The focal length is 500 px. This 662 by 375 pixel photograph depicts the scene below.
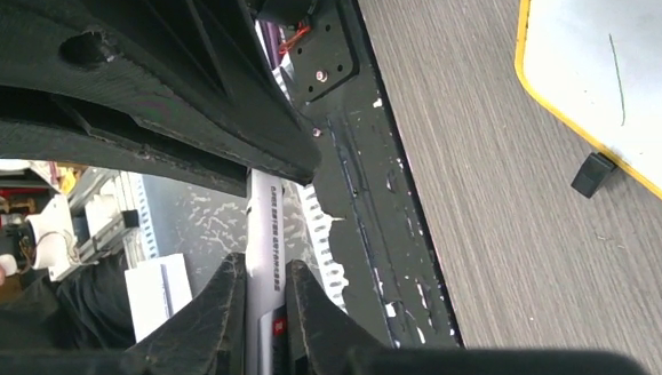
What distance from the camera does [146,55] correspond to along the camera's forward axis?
0.301ft

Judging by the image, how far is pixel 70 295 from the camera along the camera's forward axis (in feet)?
3.388

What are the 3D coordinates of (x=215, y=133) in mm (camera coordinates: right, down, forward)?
(-27, -13, 116)

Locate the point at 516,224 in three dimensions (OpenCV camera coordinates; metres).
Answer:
(0.127, 0.026, 0.356)

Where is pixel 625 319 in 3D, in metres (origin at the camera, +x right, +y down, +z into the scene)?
(0.176, 0.080, 0.313)

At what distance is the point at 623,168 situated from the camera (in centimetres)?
29.2

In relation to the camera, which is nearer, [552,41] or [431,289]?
[552,41]

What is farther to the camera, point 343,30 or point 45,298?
point 45,298

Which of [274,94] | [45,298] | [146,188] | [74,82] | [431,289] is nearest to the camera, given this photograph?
[74,82]

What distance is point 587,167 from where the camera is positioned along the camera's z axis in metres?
0.294

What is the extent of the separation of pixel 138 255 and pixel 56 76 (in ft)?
2.466

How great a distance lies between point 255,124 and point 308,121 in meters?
0.363

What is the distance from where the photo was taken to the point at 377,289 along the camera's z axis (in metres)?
0.440

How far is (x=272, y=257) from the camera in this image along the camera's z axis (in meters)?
0.120

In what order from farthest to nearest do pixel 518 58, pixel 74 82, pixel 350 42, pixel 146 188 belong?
pixel 146 188
pixel 350 42
pixel 518 58
pixel 74 82

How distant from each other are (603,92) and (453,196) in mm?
143

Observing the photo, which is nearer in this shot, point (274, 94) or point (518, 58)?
point (274, 94)

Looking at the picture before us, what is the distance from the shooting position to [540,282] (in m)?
0.347

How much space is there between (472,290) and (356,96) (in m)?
0.190

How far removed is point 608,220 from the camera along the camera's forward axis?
12.46 inches

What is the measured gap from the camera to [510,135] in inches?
13.98

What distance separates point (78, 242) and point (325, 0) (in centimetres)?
74.6

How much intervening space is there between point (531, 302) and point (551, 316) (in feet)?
0.050
